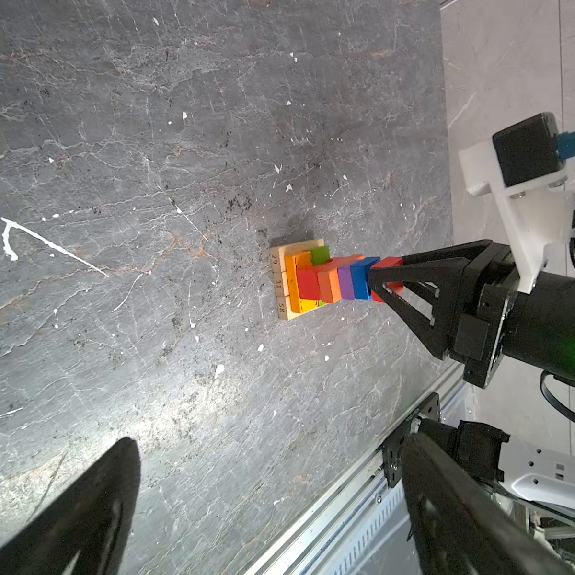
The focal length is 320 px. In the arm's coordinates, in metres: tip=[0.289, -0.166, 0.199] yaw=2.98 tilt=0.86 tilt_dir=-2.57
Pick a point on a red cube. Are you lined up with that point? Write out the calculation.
Red cube: pixel (387, 263)
Where the gripper would land, going straight down: (101, 360)
Offset right in the picture ≈ 0.190 m
Offset up in the picture ≈ 0.070 m
Picture right, in the arm's axes = (cos(yaw), sin(yaw)) = (cos(2.98), sin(2.98)) = (-0.987, 0.161)
Picture up, in the arm's axes = (-sin(yaw), cos(yaw)) = (-0.161, -0.987)
Move = offset right × picture right + offset up × picture up = 0.190 × (-0.987, 0.161) + 0.070 × (-0.161, -0.987) = (-0.199, -0.039) m
Target = tip + move = (0.289, -0.166) + (-0.199, -0.039) = (0.090, -0.205) m
Length of the move = √((-0.199)² + (-0.039)²) = 0.203 m
Lined up (within 0.02 m)? 0.203 ≥ 0.02, so no
